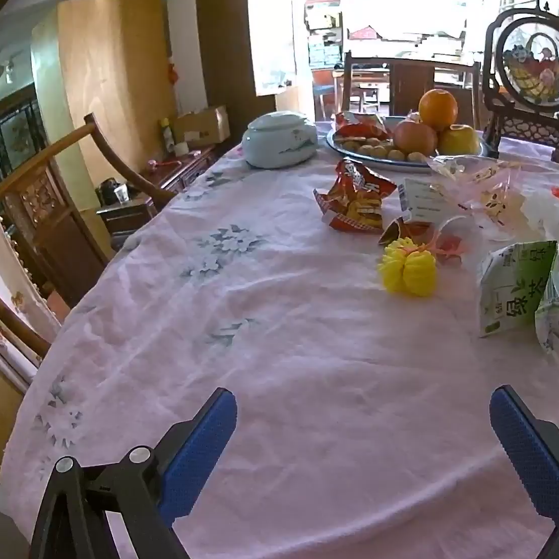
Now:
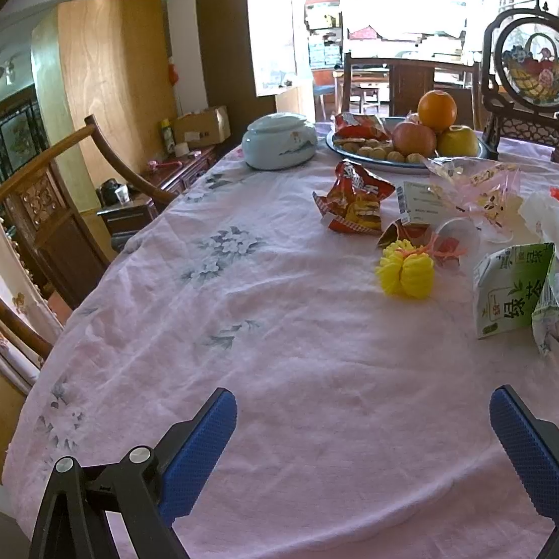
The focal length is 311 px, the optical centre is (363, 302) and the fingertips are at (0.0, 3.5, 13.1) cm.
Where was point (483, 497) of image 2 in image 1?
[488, 497]
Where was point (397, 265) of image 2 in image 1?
[400, 262]
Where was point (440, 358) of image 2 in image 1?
[444, 356]
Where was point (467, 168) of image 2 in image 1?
[468, 166]
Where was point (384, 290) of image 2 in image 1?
[387, 288]
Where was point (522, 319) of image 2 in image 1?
[524, 318]
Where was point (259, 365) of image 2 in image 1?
[261, 363]
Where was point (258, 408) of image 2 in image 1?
[260, 407]
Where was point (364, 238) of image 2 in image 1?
[365, 235]
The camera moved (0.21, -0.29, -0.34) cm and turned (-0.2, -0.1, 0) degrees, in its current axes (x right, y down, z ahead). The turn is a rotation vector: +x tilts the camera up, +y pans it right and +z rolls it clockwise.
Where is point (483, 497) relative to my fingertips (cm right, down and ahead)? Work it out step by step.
Match in image 1: (488, 497)
Lens distortion: too large to triangulate
Depth ≈ 15.3 cm
Right of the camera ≈ 7.4 cm
Down from the camera ≈ 12.0 cm
From the fingertips = (right, down, depth) − fingertips = (7.4, 12.0, 15.3) − (0.0, 3.5, 13.1) = (7.4, 8.5, 2.2) cm
Between the fingers? no
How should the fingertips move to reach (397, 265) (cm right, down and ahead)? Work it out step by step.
Match in image 1: (400, 262)
Lens distortion: small
Without the rotation = (400, 262) rotated by (0.2, 0.1, 0) degrees = (401, 261)
Parallax in x = 401 − 397 = 4 px, too small to triangulate
Depth ≈ 25.8 cm
Right of the camera = (x − centre x) × depth ÷ focal length = (397 − 363) × 25.8 ÷ 311 = 2.8 cm
Down from the camera = (y − centre y) × depth ÷ focal length = (265 − 302) × 25.8 ÷ 311 = -3.1 cm
From the fingertips = (right, down, depth) − fingertips = (2.8, -3.1, 25.8) − (0.0, 3.5, 13.1) = (2.8, -6.6, 12.7) cm
Between the fingers? no
